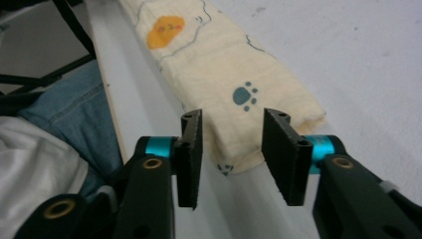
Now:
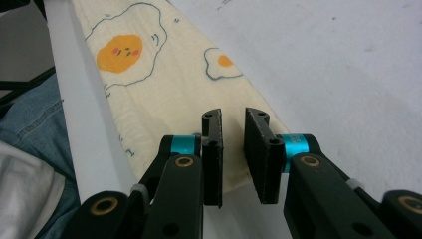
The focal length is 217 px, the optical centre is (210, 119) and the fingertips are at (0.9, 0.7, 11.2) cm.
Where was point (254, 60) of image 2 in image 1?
[286, 58]
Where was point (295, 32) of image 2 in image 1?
[322, 38]
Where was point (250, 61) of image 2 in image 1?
[282, 59]
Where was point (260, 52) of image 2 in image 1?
[291, 52]
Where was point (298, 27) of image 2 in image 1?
[324, 34]
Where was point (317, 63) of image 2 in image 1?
[342, 63]
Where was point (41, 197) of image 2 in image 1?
[69, 178]
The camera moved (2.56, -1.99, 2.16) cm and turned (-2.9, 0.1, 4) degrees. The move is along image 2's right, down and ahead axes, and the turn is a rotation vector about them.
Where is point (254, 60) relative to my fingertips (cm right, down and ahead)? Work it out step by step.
Match in image 1: (286, 58)
Lens distortion: small
Corrected for the turn = (286, 58) rotated by (2.9, -0.1, -4) degrees = (282, 41)
Parallax in x = 282 − 254 = 28 px
Pixels from centre = 282 − 210 = 72 px
Depth = (focal length × move right − pixels from centre × move ahead) / parallax = (217 × 2.56 − 72 × 2.16) / 28 = (555.52 − 155.52) / 28 = 400 / 28 = 14.3 cm
Right of the camera = (x − centre x) × depth / focal length = (254 − 210) × 14.3 / 217 = 2.9 cm
Down from the camera = (y − centre y) × depth / focal length = (60 − 119) × 14.3 / 217 = -3.9 cm
Offset = (right, down, depth) − fingertips = (2.9, -3.9, 14.3) − (0.9, 0.7, 11.2) = (2.0, -4.6, 3.1) cm
Between the fingers? no
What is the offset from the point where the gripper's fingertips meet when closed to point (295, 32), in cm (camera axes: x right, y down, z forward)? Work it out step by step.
Match in image 1: (322, 38)
Lens distortion: small, but the point shifts too little to triangulate reliably
Depth ≈ 14.2 cm
Right of the camera = (x − centre x) × depth / focal length = (295 − 210) × 14.2 / 217 = 5.6 cm
Down from the camera = (y − centre y) × depth / focal length = (32 − 119) × 14.2 / 217 = -5.7 cm
Offset = (right, down, depth) − fingertips = (5.6, -5.7, 14.2) − (0.9, 0.7, 11.2) = (4.7, -6.4, 3.0) cm
Between the fingers? no
